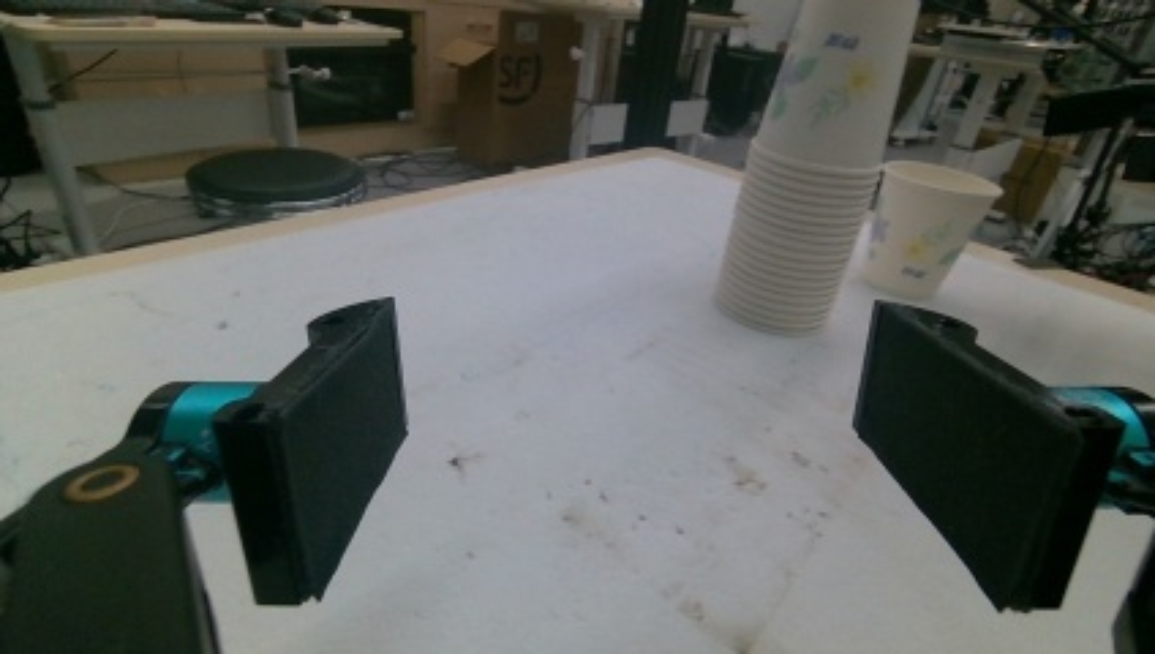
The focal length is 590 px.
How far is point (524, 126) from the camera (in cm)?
266.5
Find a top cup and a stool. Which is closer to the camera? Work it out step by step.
Top cup: at (843, 64), depth ≈ 28.7 cm
Stool: at (271, 183), depth ≈ 107.0 cm
Comparison: 28.7 < 107.0
Answer: top cup
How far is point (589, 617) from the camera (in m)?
0.182
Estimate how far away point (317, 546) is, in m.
0.073
